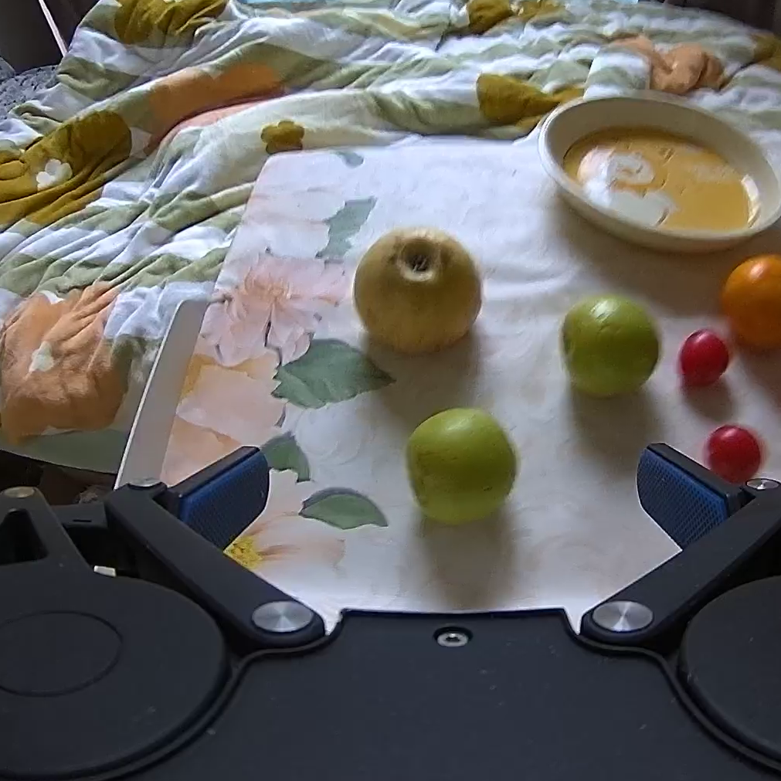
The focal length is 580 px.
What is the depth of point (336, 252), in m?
0.381
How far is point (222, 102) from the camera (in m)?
0.850
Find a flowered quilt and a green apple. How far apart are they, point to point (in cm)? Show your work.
Flowered quilt: at (8, 305), depth ≈ 61.6 cm
Green apple: at (462, 458), depth ≈ 23.3 cm
Gap in the image plane ≈ 61.6 cm
Depth gap = 61.6 - 23.3 = 38.3 cm
Distance = √(gap in the image plane² + depth gap²) = √(61.6² + 38.3²) = 72.5 cm
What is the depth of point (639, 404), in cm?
29.6
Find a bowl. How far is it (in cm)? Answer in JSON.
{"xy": [569, 123], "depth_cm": 44.3}
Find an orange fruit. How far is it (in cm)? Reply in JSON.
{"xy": [762, 294], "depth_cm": 29.2}
